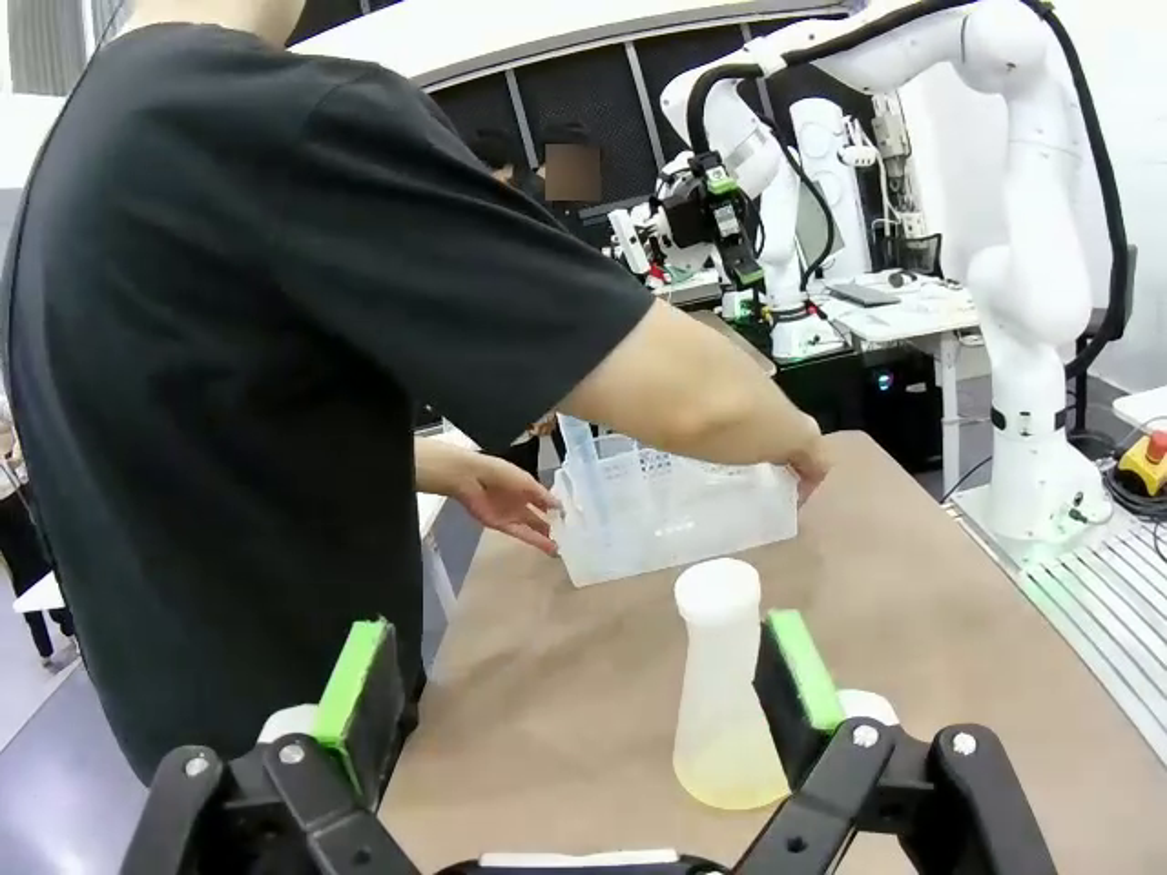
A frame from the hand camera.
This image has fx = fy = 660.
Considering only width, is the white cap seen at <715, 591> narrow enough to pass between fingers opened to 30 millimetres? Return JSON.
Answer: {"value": false}
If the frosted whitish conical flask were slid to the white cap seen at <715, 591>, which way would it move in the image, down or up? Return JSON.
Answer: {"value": "up"}
